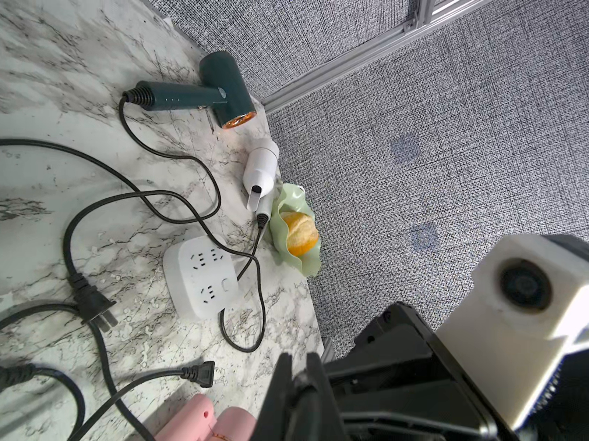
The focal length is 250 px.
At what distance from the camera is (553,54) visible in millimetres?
565

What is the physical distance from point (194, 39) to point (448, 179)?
2.191 feet

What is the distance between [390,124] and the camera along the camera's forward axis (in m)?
0.69

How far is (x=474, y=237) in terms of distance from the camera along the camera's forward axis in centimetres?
62.9

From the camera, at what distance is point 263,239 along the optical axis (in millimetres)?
539

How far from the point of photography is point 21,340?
0.17 meters

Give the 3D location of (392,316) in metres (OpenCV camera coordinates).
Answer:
(0.060, 0.055, 0.150)

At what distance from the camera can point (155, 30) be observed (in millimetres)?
387

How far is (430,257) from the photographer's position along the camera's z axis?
2.182ft

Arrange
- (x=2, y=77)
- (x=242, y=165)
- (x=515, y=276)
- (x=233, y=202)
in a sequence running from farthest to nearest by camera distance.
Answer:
1. (x=242, y=165)
2. (x=233, y=202)
3. (x=2, y=77)
4. (x=515, y=276)

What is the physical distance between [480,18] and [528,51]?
13.3cm

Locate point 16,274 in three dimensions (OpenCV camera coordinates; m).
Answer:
(-0.206, 0.038, 0.181)

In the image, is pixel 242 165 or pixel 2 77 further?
pixel 242 165

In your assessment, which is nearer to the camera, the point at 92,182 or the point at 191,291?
the point at 92,182

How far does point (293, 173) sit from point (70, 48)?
580 millimetres

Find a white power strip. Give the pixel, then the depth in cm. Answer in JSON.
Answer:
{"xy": [201, 276], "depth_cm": 30.8}

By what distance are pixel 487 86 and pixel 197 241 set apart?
74.2 centimetres

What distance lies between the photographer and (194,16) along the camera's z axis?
472 millimetres
